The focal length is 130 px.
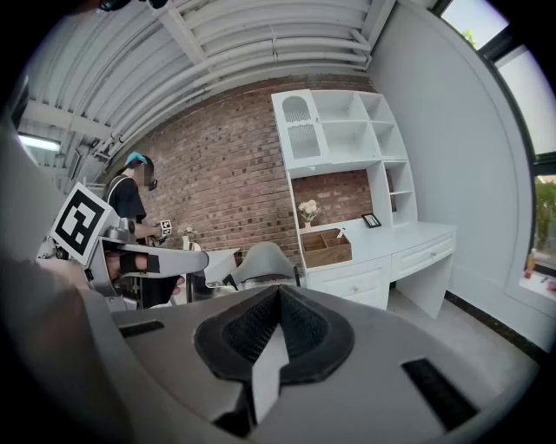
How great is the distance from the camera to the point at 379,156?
76.6 cm

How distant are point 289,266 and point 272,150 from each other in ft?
3.32

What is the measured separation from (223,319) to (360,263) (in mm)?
574

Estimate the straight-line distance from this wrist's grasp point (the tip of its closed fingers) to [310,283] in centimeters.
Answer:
46.7

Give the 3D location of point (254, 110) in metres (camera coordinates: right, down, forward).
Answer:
(-0.250, -1.139, 1.109)

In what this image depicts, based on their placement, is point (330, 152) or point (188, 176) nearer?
point (330, 152)

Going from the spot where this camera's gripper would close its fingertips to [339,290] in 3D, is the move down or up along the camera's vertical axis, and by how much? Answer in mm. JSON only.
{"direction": "down", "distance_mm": 251}

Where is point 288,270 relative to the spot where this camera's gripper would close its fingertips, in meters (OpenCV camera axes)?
(0.077, 0.306, 0.807)

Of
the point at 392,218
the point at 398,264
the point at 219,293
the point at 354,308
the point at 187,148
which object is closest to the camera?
the point at 354,308

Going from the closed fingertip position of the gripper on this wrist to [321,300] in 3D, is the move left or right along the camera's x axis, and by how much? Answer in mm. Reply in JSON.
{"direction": "right", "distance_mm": 36}

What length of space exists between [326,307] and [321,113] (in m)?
1.43

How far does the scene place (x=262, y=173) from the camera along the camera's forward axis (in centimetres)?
114.8

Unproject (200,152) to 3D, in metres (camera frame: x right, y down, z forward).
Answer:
(-0.845, -0.736, 1.189)

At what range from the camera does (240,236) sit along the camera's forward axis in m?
1.21

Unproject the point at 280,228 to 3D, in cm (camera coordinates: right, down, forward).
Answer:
(0.9, 7.1, 117.2)

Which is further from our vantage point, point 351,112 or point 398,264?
point 351,112

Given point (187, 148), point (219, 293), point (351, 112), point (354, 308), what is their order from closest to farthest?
point (354, 308), point (219, 293), point (351, 112), point (187, 148)

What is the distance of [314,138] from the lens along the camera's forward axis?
784 millimetres

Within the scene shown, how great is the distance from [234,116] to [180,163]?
80.3 centimetres

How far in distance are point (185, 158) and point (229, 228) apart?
97.1cm

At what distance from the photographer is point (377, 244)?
0.61 meters

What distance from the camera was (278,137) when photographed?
111.3 centimetres

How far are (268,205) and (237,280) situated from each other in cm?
67.4

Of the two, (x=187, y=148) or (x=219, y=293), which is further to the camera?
(x=187, y=148)

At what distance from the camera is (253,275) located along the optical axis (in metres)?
1.01

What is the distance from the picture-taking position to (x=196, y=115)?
3.836ft

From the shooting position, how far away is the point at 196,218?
4.068ft
